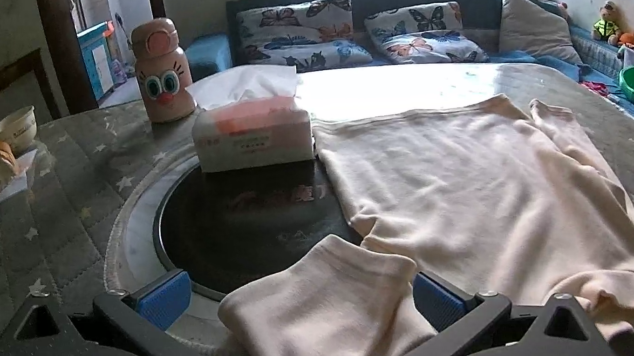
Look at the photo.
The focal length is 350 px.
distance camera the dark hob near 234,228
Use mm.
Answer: 292 millimetres
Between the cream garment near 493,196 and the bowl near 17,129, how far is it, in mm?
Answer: 739 millimetres
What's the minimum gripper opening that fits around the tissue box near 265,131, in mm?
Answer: 68 millimetres
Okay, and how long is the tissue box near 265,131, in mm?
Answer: 117 millimetres
